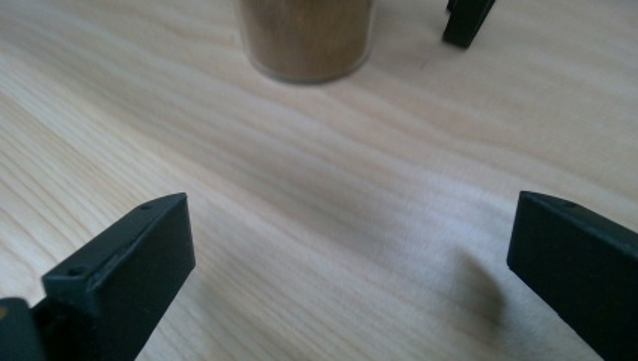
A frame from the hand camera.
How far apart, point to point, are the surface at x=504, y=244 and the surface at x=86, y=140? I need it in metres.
0.136 m

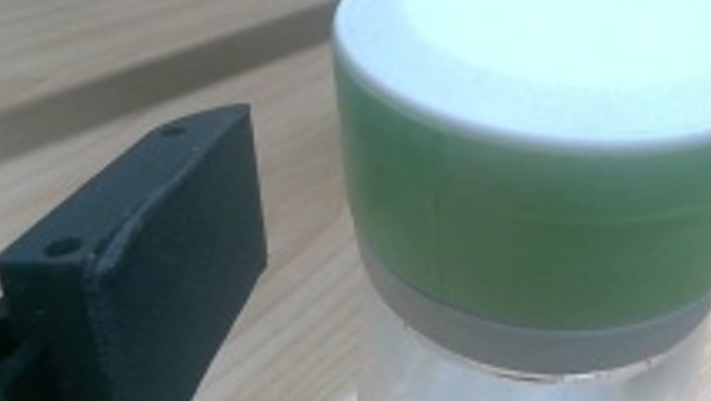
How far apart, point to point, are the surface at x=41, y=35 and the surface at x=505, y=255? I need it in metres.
0.373 m

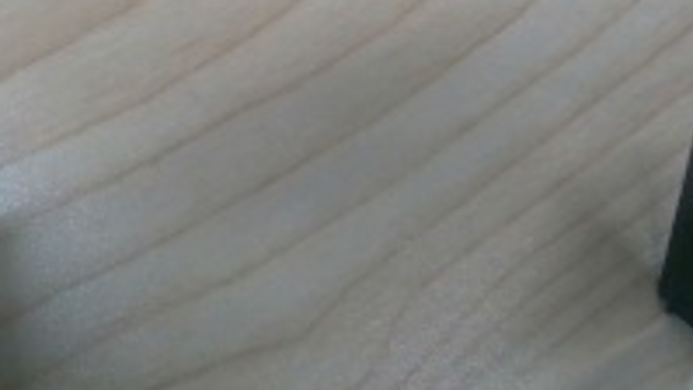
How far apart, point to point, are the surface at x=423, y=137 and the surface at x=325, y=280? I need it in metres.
0.033 m

